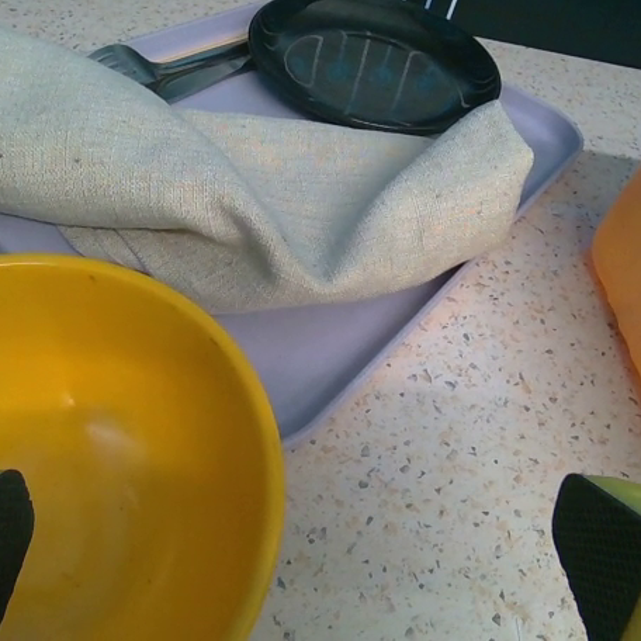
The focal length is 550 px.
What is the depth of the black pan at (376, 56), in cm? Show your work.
Actual size: about 14.8 cm
Edges: (248, 44), (501, 80)
Size in pixels = sqrt((501 - 248)^2 + (80 - 44)^2) = 256 px
Distance from the camera = focal length * actual size / size in pixels = 550 * 14.8 / 256 = 31.8 cm
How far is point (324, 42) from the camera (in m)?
0.33
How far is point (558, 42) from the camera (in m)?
0.42
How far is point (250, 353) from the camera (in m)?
0.19
